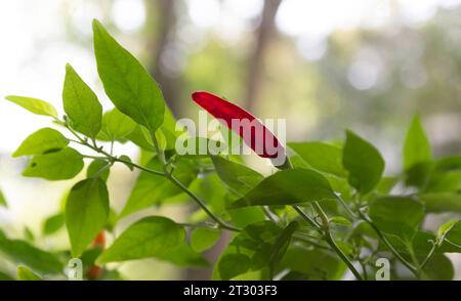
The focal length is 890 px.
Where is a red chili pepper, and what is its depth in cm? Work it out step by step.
Location: (242, 125)
Edges: (194, 92), (284, 157)
Size in the image = sqrt((284 - 194)**2 + (157 - 92)**2) = 111 px
Real size ~ 4.2 cm
Distance = focal length * real size / size in the image = 890 * 4.2 / 111 = 33.7 cm
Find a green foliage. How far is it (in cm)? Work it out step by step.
Location: (127, 81)
Edges: (93, 22), (158, 127)
Size in the image = sqrt((158 - 93)**2 + (127 - 22)**2) = 123 px
Real size ~ 4.7 cm
Distance = focal length * real size / size in the image = 890 * 4.7 / 123 = 34.0 cm
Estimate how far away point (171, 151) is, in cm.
37.3
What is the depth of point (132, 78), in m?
0.34
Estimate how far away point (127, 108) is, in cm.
34.0
